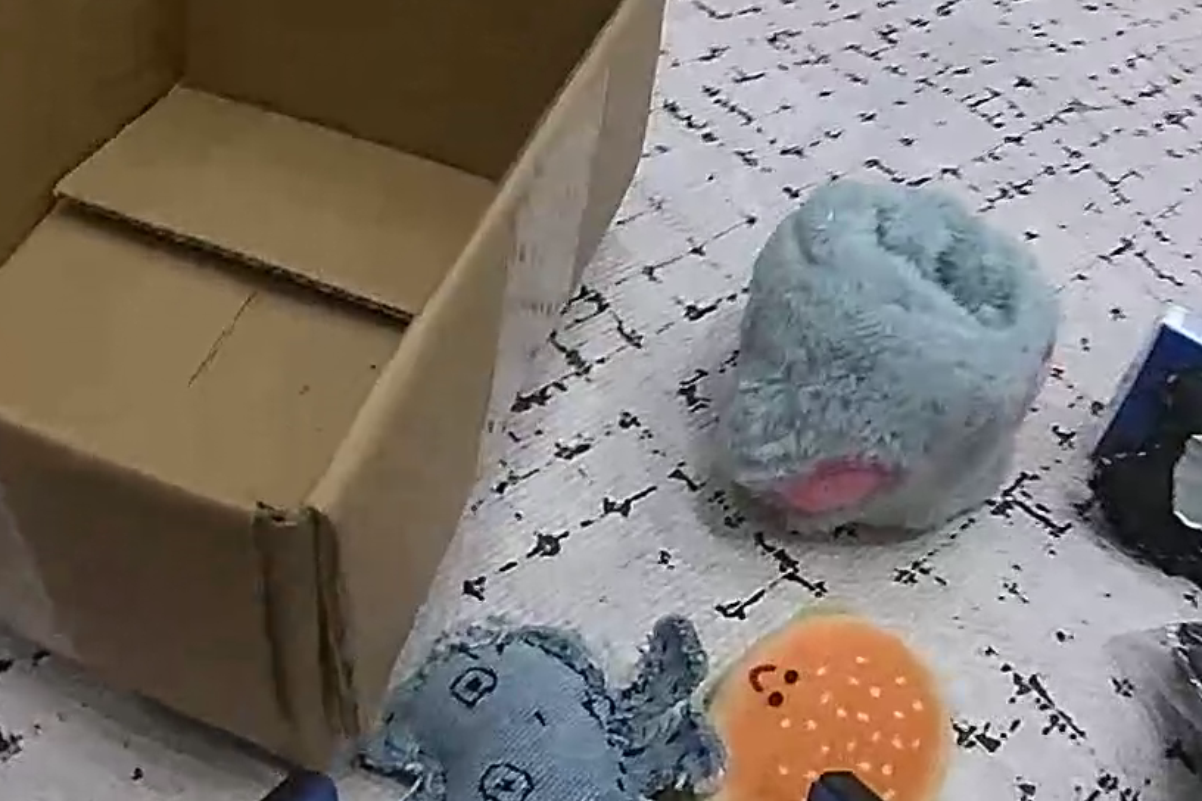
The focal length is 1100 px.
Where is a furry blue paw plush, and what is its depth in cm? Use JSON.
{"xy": [883, 360], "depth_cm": 23.0}
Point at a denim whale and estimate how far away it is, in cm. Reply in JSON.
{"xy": [516, 770], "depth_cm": 20.1}
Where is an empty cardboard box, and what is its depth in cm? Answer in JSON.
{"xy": [174, 255], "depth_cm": 27.9}
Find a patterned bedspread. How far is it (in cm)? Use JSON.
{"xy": [955, 36], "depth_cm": 42.0}
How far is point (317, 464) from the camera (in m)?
0.251
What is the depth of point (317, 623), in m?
0.158
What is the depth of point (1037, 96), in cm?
40.2
